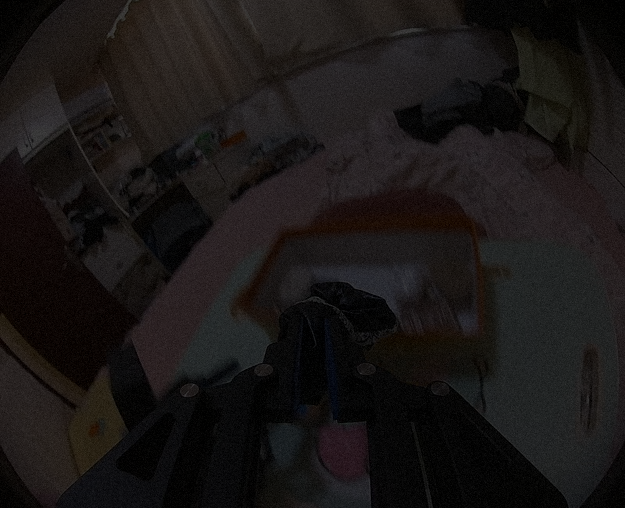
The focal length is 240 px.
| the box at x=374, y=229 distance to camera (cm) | 26.4 |
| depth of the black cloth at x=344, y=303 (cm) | 13.3 |
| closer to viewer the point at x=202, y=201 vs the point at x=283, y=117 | point at x=283, y=117 |
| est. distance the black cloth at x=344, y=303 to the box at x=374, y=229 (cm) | 15.4 |
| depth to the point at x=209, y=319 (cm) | 39.5 |
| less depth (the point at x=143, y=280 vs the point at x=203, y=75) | point at x=203, y=75 |
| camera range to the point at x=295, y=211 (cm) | 97.2 |
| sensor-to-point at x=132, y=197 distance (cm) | 164.6 |
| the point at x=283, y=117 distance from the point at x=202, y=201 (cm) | 77.9 |
